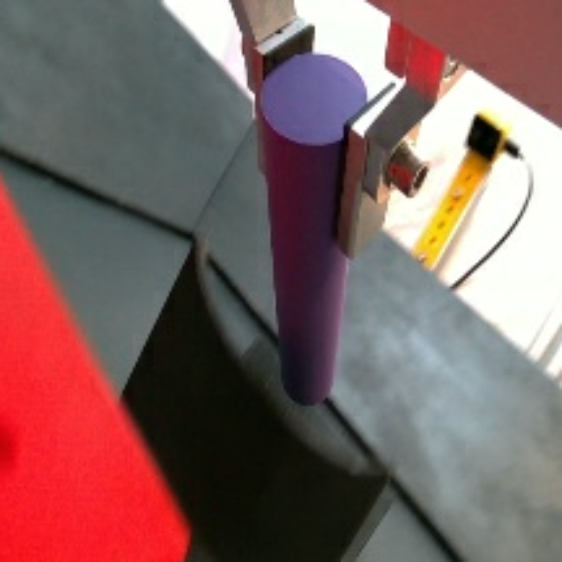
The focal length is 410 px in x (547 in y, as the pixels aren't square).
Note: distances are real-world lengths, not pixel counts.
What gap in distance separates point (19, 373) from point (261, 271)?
0.38m

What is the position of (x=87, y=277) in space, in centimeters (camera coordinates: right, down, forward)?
(-13.1, -0.2, 27.8)

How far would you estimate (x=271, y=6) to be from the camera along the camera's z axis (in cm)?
12.4

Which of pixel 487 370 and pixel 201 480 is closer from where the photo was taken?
pixel 201 480

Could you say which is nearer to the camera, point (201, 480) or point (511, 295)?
point (201, 480)

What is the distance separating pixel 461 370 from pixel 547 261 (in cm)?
21.2

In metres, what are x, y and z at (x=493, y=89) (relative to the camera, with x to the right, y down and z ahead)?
(0.303, -0.205, 0.566)

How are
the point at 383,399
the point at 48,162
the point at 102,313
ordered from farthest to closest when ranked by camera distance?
the point at 383,399 > the point at 48,162 > the point at 102,313

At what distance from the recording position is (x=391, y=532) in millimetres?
300

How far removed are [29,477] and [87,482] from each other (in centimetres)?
1.2

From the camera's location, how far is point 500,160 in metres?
0.57

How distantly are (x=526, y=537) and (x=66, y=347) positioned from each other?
376 millimetres

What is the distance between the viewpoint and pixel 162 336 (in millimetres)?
204

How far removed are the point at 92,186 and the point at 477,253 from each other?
1.614ft

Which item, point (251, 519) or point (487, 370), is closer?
point (251, 519)

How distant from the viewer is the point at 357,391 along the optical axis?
399 mm

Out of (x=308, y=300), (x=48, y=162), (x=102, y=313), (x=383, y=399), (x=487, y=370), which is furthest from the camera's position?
(x=487, y=370)

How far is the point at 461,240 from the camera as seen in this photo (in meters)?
0.58

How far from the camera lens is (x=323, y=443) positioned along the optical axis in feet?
0.53

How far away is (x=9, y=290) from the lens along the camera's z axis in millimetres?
122

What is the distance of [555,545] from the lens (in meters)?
0.34

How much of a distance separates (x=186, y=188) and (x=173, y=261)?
0.11 metres

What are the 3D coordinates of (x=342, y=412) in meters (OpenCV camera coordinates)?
(0.058, 0.094, 0.387)
